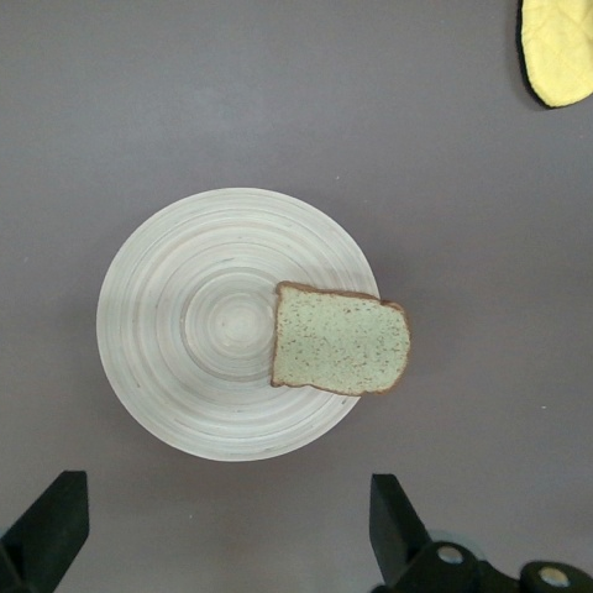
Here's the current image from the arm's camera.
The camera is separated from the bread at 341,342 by 50.0 centimetres.
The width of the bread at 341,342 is 13.8 centimetres.
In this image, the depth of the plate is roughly 52.3 centimetres.
